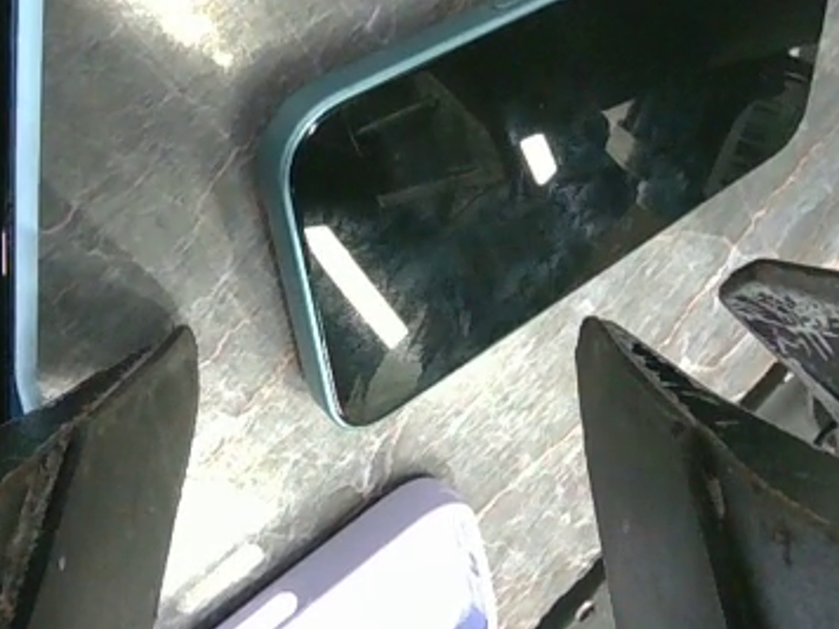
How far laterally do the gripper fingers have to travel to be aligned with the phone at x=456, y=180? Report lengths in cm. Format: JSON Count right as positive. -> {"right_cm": 1.2}
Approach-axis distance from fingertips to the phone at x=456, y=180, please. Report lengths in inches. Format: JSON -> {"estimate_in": 1.0}
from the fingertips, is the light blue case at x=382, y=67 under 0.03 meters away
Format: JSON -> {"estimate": false}
